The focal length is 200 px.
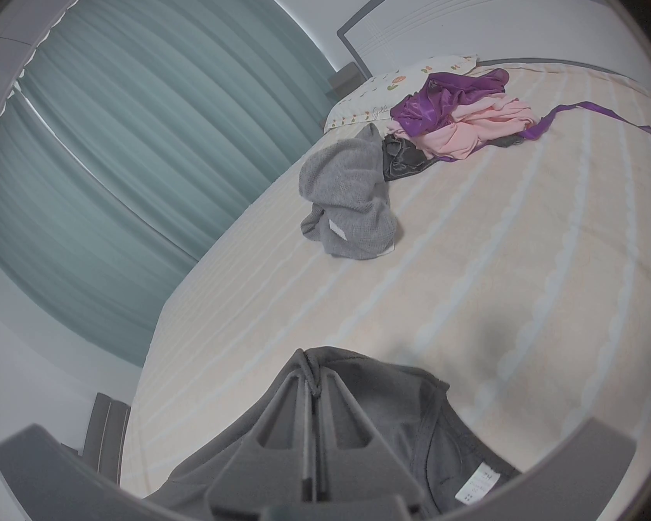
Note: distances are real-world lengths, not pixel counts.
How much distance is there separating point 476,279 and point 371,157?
269 mm

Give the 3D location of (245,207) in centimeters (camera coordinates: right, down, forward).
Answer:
(-56.2, -38.4, 134.0)

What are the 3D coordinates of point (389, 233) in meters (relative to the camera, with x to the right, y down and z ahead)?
(0.080, -0.034, 0.247)

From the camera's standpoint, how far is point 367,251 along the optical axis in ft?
0.892

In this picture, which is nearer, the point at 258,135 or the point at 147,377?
the point at 147,377

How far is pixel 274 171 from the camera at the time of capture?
1327mm

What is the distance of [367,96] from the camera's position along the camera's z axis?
0.649 metres

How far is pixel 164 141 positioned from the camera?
93.1 cm

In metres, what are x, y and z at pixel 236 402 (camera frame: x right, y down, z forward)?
(-0.133, 0.219, 0.249)

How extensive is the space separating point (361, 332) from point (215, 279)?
61.1 cm

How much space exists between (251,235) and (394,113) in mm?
562

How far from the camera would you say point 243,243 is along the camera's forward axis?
27.23 inches

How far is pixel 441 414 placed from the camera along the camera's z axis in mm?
118

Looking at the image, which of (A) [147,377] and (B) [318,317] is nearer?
(B) [318,317]

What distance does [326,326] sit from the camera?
25.5cm

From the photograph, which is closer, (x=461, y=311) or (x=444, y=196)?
(x=461, y=311)

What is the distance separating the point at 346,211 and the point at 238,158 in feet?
4.104

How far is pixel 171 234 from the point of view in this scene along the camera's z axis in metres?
1.186

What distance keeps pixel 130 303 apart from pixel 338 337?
196.0cm

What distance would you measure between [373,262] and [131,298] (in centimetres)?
195.5

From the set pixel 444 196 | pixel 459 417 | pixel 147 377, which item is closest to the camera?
pixel 459 417

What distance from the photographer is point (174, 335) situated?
0.598 metres

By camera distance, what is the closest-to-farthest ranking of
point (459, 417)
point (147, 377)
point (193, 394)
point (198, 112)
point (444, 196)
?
1. point (459, 417)
2. point (444, 196)
3. point (193, 394)
4. point (147, 377)
5. point (198, 112)
